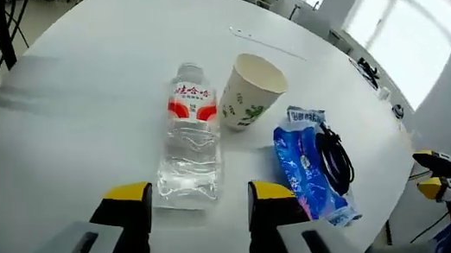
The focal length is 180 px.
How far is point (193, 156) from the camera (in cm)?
14.6
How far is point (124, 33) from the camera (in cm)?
32.1
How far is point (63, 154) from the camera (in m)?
0.14
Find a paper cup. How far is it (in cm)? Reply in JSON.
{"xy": [243, 98], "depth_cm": 19.0}
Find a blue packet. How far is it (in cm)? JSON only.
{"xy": [296, 152], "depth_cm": 20.6}
